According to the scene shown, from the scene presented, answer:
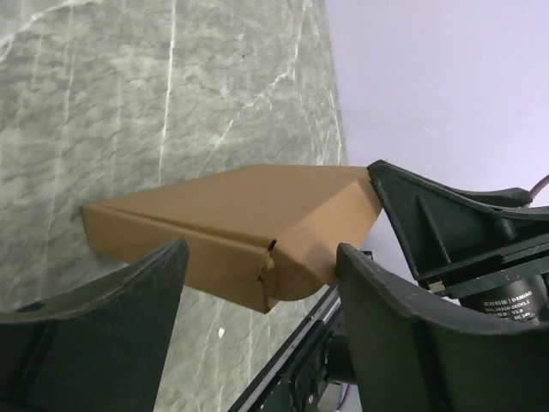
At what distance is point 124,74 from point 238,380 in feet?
0.95

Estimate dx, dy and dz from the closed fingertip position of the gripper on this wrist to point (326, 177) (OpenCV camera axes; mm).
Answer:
(46, -41, 104)

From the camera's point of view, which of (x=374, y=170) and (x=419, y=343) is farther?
(x=374, y=170)

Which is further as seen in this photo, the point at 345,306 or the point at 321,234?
the point at 321,234

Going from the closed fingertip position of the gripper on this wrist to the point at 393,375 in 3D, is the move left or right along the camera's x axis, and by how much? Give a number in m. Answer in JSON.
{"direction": "right", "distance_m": 0.033}

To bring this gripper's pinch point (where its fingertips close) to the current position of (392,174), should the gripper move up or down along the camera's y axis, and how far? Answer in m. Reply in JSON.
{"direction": "up", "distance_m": 0.041}

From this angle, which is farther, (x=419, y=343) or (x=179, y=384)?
(x=179, y=384)

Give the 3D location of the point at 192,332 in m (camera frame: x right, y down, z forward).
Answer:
(-0.068, 0.104, 0.280)

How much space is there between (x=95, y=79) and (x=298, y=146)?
0.947 ft

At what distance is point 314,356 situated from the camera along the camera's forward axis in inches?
17.37

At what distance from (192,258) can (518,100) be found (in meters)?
0.59

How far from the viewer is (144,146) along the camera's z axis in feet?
0.82

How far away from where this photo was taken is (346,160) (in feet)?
2.09

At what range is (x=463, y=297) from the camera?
0.787ft

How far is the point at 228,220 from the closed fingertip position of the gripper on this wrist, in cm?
2.8

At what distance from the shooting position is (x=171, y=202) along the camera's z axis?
20.9 centimetres

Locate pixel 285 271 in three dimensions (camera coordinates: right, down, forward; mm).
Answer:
(5, 27, 143)

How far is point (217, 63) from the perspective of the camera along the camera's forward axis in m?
0.33

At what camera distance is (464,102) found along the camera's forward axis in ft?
1.83

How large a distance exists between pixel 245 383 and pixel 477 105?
0.55 m

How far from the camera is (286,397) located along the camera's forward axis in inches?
15.30

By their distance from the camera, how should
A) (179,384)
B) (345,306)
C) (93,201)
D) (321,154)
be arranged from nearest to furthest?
(345,306) < (93,201) < (179,384) < (321,154)

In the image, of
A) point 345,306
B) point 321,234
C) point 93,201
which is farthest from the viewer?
point 93,201

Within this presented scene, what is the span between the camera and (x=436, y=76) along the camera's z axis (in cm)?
57.0

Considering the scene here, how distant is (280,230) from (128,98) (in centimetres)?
16.9

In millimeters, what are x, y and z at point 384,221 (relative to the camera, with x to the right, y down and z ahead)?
(226, 28, 681)

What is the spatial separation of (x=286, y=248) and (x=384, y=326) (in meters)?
0.07
